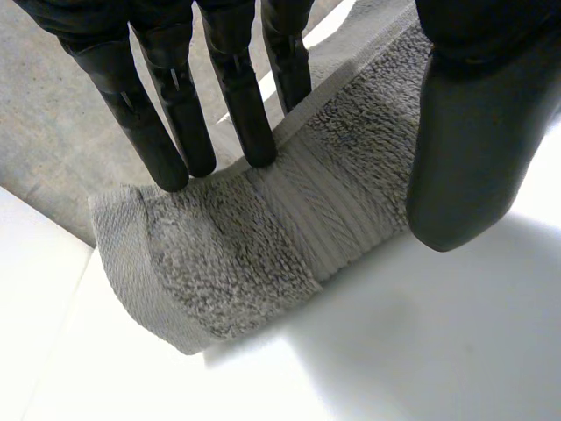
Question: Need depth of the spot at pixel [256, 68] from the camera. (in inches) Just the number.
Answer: 24.8

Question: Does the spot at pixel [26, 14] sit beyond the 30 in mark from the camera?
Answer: no

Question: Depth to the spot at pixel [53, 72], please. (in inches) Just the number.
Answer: 21.2

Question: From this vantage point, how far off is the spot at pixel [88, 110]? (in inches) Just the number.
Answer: 22.5

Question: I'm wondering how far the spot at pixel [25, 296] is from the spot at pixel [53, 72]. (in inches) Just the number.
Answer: 13.7

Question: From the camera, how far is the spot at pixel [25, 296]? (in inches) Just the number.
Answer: 17.4

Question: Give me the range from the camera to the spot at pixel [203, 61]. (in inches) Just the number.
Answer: 23.6

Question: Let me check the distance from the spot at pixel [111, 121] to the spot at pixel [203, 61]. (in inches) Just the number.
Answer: 7.5

